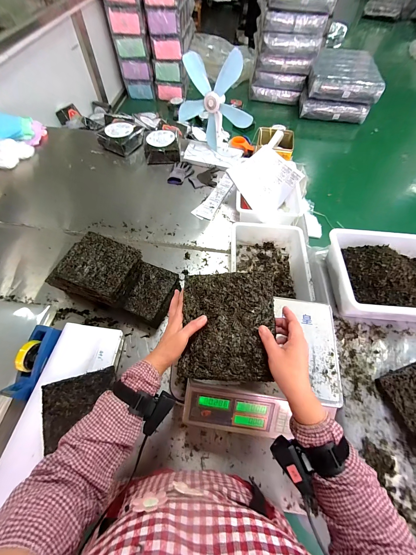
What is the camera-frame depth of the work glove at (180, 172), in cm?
123.4
